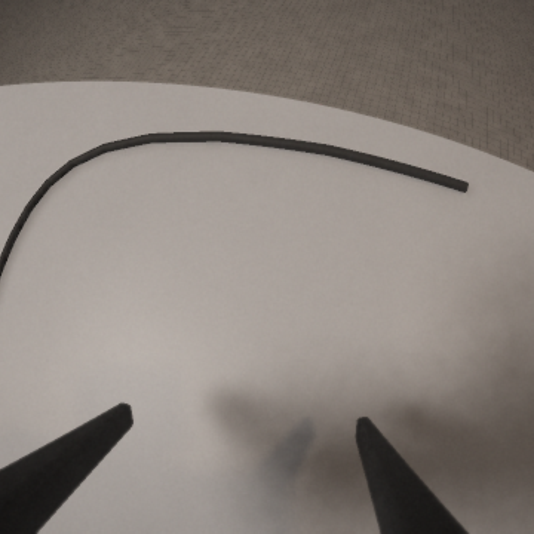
<question>gripper to point (183, 307) move?? left right up down fwd back</question>
<answer>Move the gripper 3.4 centimeters left, 2.9 centimeters up and 5.1 centimeters forward.</answer>
<question>I want to know the distance between the gripper fingertips and point (482, 263).</question>
<answer>That's about 13.0 centimeters.</answer>
<question>Please estimate the fingertips' distance from point (416, 285).</question>
<answer>9.6 centimeters away.</answer>
